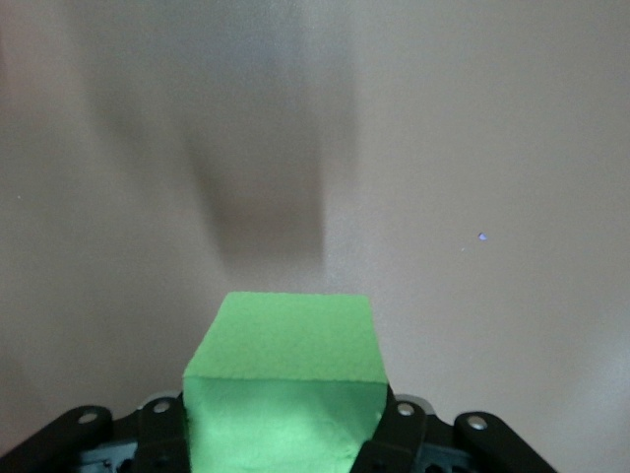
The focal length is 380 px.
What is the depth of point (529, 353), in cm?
28.3
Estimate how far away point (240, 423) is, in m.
0.11
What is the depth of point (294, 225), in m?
0.24
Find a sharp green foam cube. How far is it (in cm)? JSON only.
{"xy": [285, 381], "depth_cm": 10.9}
